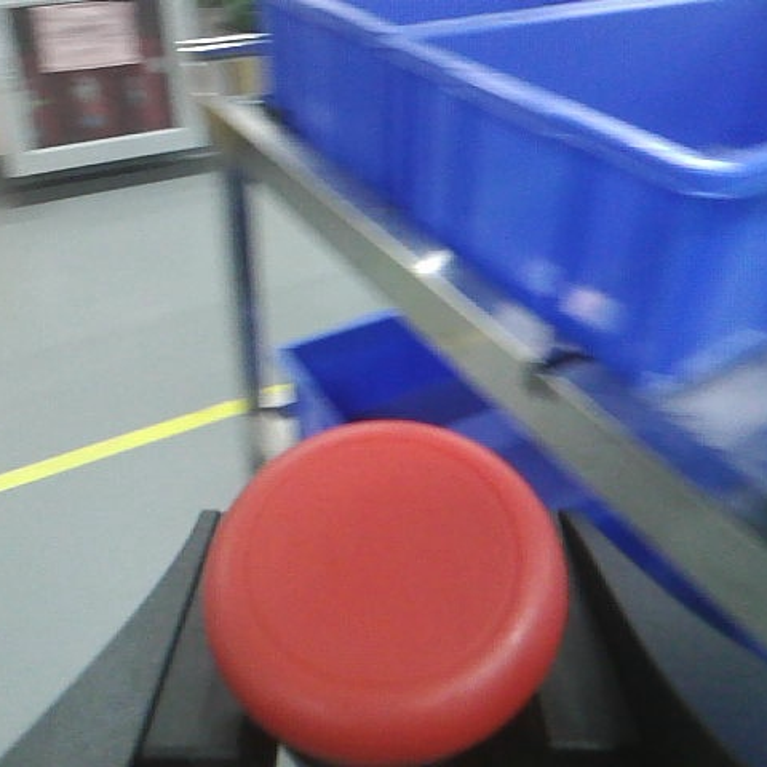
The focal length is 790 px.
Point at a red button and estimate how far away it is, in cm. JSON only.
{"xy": [387, 588], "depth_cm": 8.6}
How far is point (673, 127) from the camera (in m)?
0.85
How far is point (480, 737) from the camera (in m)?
0.08
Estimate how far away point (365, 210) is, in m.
0.75
